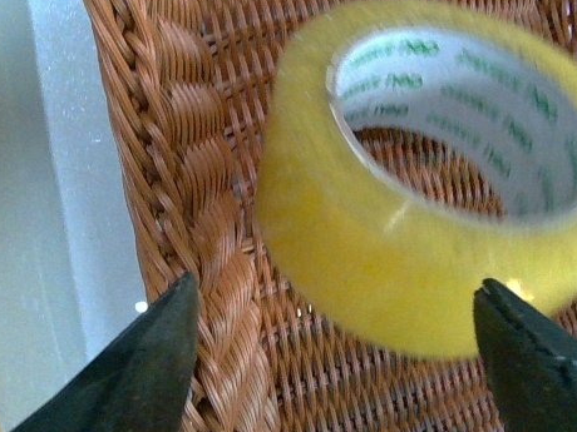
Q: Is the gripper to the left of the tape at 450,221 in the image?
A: Yes.
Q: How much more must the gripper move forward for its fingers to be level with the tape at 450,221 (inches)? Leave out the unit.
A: 0.9
